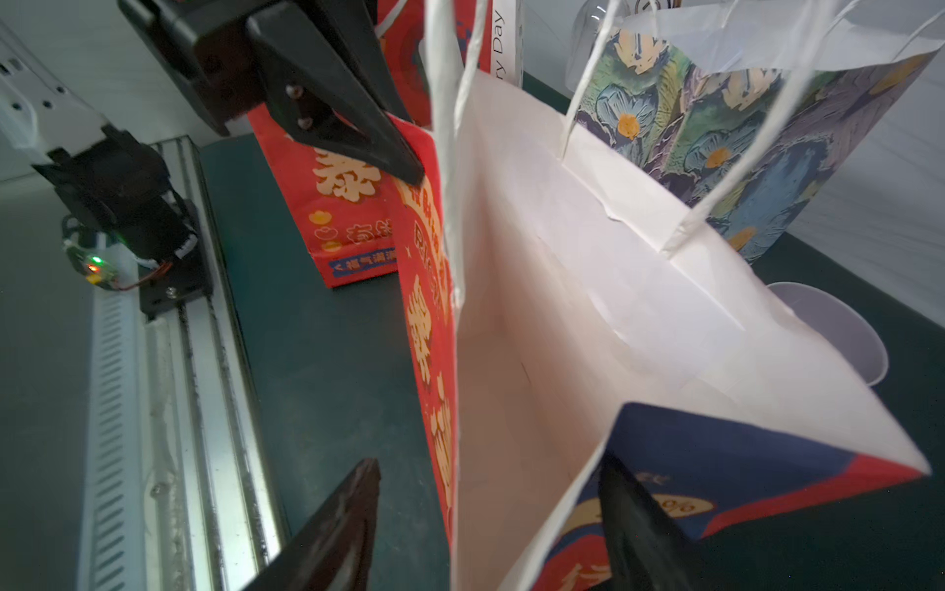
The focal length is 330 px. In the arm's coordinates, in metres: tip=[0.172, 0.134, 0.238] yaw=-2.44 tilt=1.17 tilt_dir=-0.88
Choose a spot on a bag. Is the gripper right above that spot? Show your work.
Bag: at (730, 421)
Where the gripper would land: (472, 550)
Gap right in the image: about 0.048 m
Gap up in the image: about 0.003 m
Image right, in the arm's axes = (cos(yaw), sin(yaw)) = (cos(-2.44), sin(-2.44)) = (-0.764, -0.645)
Image up, in the arm's axes = (-sin(yaw), cos(yaw)) = (0.645, -0.764)
Move = gap right * image right + gap up * image up = 0.048 * (-0.764, -0.645) + 0.003 * (0.645, -0.764) = (-0.035, -0.033) m
New position = tip + move = (0.172, 0.134) + (-0.035, -0.033) = (0.137, 0.101) m
Length of the move = sqrt((-0.035)^2 + (-0.033)^2) = 0.048 m
Lined up (within 0.02 m)? 0.048 >= 0.02, so no
